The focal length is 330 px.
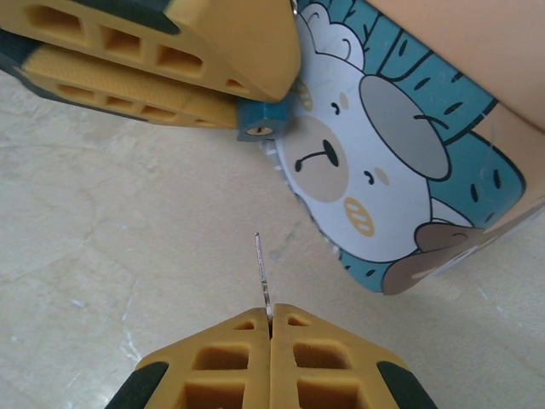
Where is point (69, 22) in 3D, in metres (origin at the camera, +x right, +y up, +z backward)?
(-0.040, 0.036, -0.065)

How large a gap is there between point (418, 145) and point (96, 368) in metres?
0.176

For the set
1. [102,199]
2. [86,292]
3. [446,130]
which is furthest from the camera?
[102,199]

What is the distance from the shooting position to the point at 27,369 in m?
0.167

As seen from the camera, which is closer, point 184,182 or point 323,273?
point 323,273

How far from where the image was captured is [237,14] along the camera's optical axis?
0.223ft

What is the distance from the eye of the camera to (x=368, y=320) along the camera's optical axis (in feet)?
0.504

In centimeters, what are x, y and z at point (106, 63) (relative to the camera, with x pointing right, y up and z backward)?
(-4.7, 3.9, -9.2)

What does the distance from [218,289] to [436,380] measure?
107 mm

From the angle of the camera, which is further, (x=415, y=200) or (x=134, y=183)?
(x=134, y=183)

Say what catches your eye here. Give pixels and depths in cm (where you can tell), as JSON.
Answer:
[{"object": "key", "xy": [262, 276]}, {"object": "padlock", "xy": [257, 119], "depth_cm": 9.4}]

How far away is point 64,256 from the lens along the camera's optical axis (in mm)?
194

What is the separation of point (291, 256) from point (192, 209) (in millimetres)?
66

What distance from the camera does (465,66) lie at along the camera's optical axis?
2.39 inches

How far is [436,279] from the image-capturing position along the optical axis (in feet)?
0.516

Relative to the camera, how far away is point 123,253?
0.620 ft

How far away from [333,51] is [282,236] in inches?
4.33

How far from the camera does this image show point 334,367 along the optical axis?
7.4cm
